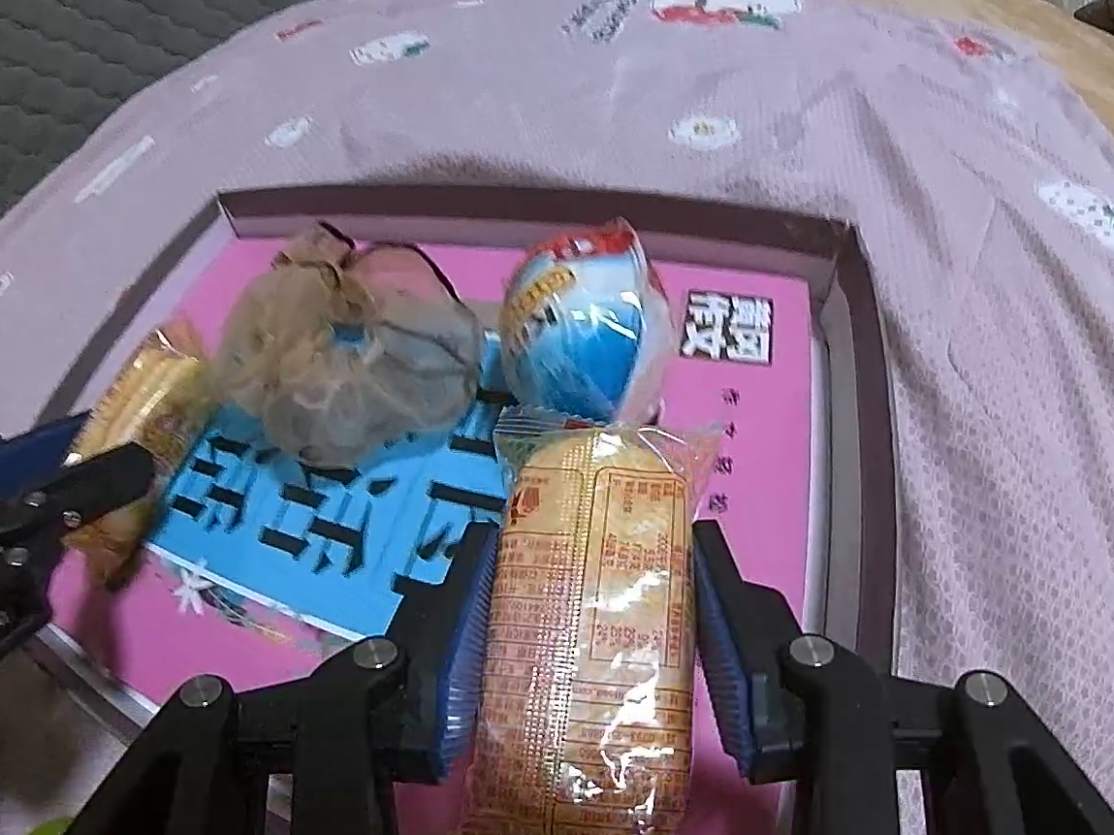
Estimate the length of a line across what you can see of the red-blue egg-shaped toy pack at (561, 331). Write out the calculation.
Real size ≈ 4.7 cm
Edge pixels: (498, 340), (669, 317)
Apparent size = √((669 − 498)² + (340 − 317)²) = 173 px
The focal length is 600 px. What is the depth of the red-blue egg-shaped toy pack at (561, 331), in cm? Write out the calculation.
Depth = focal length × real size ÷ apparent size = 600 × 4.7 ÷ 173 = 16.3 cm
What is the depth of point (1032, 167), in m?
0.275
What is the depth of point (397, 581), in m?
0.157
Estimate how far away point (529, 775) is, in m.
0.082
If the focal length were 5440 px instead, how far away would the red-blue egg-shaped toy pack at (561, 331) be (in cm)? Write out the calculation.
Depth = focal length × real size ÷ apparent size = 5440 × 4.7 ÷ 173 = 147.8 cm
